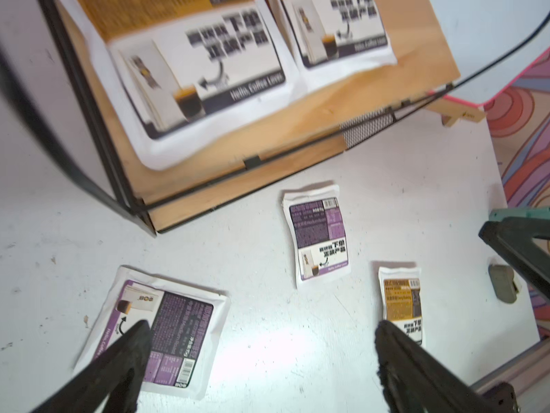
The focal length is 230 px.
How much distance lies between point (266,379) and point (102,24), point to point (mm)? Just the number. 328
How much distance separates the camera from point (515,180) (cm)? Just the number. 57.0
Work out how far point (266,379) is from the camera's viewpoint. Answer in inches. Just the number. 10.9
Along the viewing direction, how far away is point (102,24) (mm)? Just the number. 90
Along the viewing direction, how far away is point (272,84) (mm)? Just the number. 124
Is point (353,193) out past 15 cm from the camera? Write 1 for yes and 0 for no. 1
